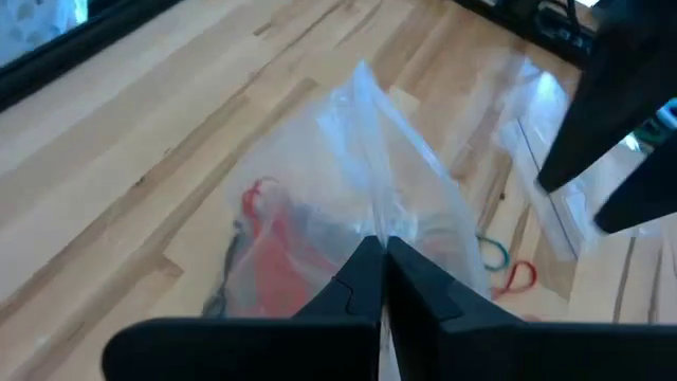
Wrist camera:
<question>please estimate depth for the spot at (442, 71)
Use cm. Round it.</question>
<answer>Its depth is about 44 centimetres.</answer>
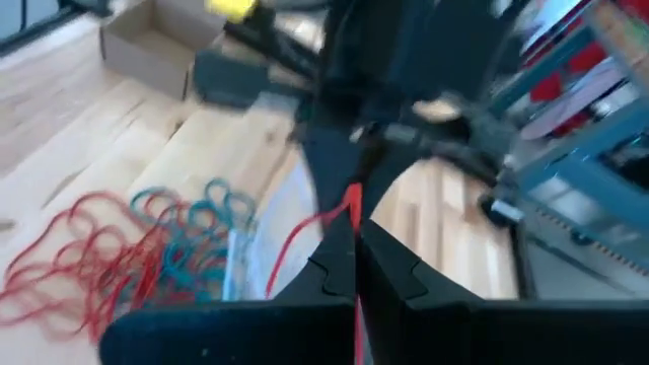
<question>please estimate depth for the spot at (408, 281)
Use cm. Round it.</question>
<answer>Its depth is about 7 centimetres.</answer>
